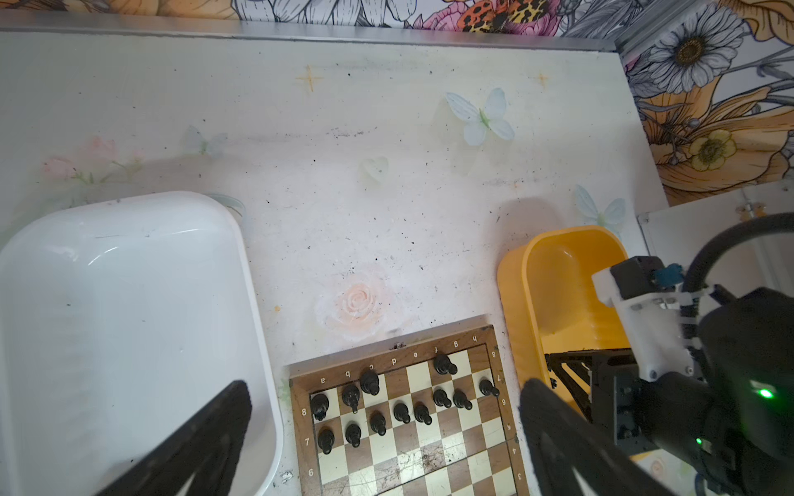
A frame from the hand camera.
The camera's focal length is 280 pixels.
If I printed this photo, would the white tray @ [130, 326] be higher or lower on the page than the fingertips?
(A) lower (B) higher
B
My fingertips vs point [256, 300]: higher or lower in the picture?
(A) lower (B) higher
A
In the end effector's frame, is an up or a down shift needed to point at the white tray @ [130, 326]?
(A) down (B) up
A
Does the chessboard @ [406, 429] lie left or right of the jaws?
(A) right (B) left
A
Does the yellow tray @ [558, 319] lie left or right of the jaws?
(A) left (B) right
B
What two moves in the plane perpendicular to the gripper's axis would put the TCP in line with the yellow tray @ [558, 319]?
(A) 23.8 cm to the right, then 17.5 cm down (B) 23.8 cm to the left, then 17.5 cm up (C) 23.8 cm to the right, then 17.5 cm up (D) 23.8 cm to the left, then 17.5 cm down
A
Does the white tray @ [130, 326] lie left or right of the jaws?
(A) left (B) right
A
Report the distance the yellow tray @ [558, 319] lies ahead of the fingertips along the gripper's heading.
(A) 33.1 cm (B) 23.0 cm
B
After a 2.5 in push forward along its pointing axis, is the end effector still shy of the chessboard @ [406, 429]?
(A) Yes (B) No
A
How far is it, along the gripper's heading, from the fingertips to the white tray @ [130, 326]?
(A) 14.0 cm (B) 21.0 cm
A
